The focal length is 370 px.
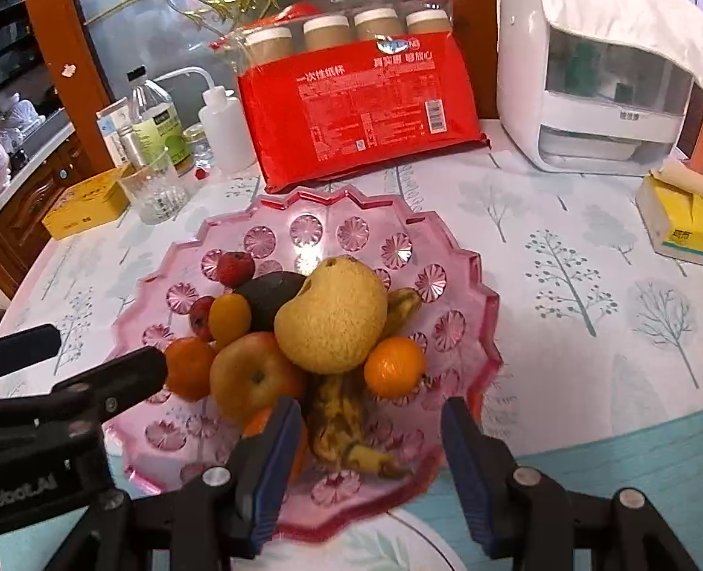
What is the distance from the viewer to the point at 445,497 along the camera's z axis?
0.202 metres

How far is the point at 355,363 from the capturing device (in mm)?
214

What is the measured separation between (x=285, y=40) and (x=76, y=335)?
1.375 feet

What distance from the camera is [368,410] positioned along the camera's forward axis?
0.770 ft

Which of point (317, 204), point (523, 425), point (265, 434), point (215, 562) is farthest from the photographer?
point (317, 204)

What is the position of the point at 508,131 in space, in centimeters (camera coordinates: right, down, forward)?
(21.9, -22.2, 45.9)

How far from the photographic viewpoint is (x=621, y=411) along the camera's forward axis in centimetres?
21.2

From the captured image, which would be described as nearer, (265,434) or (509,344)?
(265,434)

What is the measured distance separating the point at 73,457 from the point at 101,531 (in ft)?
0.078

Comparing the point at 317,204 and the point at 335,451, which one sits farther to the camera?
the point at 317,204

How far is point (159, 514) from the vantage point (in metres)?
0.067

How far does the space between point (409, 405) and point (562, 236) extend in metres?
0.250

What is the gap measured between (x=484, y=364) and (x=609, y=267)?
22.5 centimetres

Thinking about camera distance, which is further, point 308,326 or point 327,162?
point 327,162

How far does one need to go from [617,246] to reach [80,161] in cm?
189.2

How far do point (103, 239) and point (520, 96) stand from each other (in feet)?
2.005

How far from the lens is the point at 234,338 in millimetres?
245

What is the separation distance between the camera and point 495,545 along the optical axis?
0.061 meters

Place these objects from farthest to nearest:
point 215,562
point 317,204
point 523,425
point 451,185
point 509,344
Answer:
point 451,185
point 317,204
point 509,344
point 523,425
point 215,562

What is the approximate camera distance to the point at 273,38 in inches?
13.73

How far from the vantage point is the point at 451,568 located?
0.170 metres

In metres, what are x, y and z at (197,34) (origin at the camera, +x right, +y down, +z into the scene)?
(-0.262, -0.423, 0.474)

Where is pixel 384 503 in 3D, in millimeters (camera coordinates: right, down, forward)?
(14, 100, 148)
